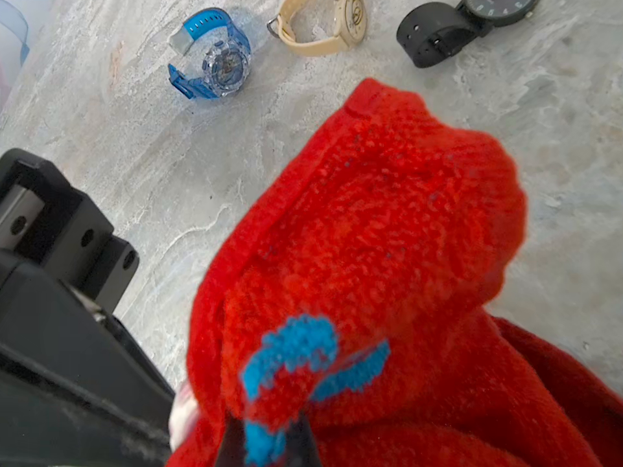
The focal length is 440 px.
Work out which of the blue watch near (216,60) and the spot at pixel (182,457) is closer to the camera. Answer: the spot at pixel (182,457)
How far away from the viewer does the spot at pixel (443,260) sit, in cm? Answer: roughly 8.4 centimetres
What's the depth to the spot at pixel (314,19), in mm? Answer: roughly 316 millimetres
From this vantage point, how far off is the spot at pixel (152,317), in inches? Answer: roughly 13.1 inches
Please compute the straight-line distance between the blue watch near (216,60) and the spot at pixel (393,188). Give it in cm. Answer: roughly 26.7 centimetres
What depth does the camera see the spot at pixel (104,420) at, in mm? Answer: roughly 114 millimetres
